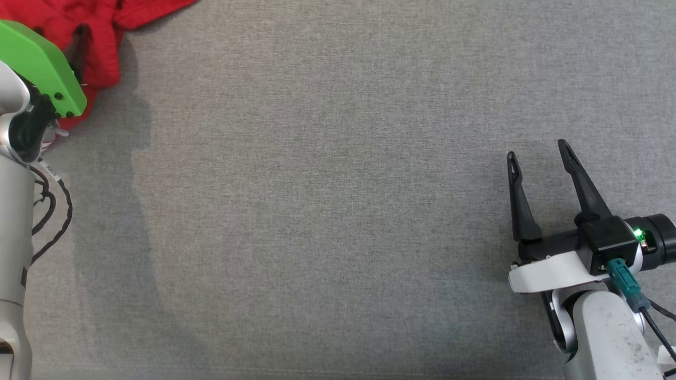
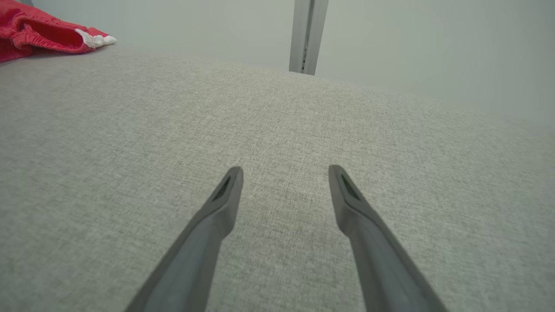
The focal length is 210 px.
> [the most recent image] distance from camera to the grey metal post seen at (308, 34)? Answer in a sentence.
Its depth is about 54.3cm.
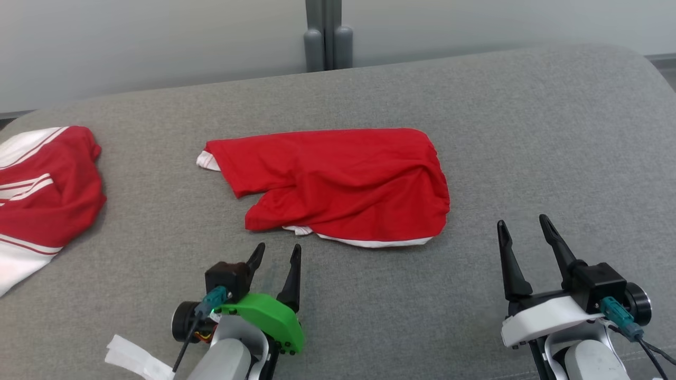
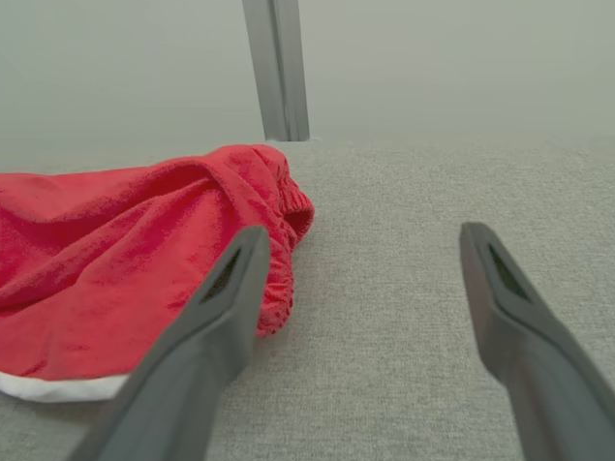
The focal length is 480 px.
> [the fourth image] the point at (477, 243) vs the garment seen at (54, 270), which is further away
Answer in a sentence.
It would be the garment seen at (54, 270).
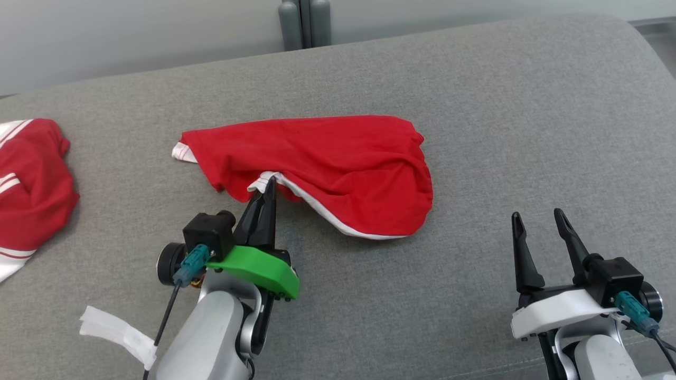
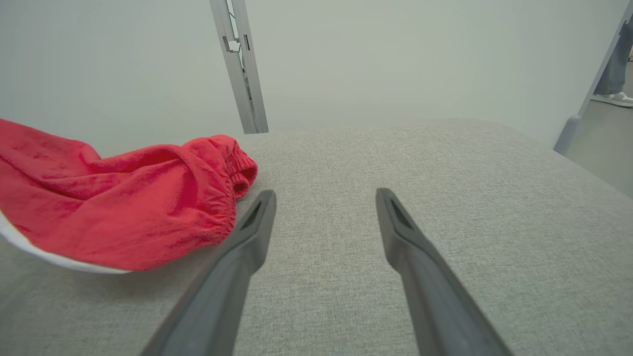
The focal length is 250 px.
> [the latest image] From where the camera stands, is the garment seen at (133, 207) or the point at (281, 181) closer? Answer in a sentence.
The garment seen at (133, 207) is nearer the lens.
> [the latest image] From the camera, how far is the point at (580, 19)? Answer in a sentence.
The depth is 59.4cm.
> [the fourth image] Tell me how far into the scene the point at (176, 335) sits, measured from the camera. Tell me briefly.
Estimated at 8.1cm.
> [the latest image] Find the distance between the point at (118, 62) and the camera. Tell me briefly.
About 63.4cm.
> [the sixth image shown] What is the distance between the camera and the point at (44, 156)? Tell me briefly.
Around 19.9cm.
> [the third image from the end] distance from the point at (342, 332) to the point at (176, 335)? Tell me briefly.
17.2cm or so.
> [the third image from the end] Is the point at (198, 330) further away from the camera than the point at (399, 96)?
nope
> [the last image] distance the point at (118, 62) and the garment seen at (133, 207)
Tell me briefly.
Just about 67.9cm.
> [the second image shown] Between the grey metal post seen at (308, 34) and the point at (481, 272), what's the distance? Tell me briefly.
About 57.4cm apart.
